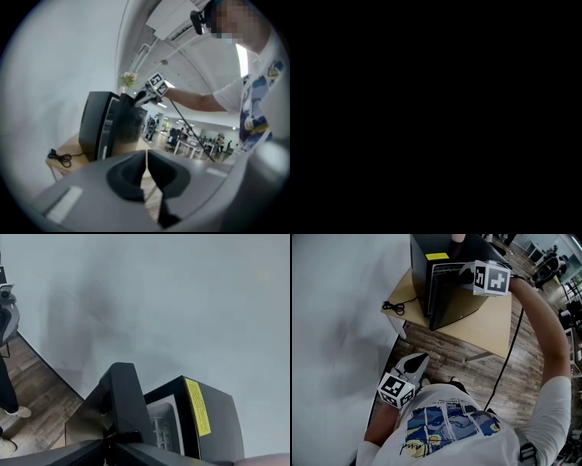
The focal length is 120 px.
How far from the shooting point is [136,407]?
0.10 metres

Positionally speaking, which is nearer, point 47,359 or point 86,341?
point 86,341

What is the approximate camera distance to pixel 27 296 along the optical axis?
0.63 meters

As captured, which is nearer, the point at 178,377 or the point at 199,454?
the point at 199,454

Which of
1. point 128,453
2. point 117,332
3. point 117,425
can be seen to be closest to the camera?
point 128,453

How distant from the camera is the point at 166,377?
0.59 metres

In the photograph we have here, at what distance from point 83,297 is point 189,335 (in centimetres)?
51.4

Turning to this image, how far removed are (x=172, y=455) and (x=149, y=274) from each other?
19.83 inches

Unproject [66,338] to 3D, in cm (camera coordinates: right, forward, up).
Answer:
(-53.2, 70.7, 10.2)

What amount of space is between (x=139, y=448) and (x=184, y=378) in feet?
0.39

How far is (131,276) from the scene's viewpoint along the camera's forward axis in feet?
1.46

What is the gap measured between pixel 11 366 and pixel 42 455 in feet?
4.95

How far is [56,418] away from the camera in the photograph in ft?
2.54

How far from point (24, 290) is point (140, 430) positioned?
1.18 m

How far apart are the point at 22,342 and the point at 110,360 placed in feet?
4.27

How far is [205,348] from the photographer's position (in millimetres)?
476

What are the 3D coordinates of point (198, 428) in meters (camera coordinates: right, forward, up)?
(0.071, 0.124, -0.089)

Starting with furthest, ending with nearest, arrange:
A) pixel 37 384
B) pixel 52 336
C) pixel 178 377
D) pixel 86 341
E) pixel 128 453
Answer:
pixel 37 384 > pixel 52 336 > pixel 86 341 > pixel 178 377 > pixel 128 453

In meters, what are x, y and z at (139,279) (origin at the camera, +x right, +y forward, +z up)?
(-0.010, 0.445, 0.270)

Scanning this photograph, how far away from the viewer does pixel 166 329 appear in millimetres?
499

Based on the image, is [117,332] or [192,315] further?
[117,332]

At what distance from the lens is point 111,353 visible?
0.64 m

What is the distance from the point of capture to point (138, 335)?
1.802 ft
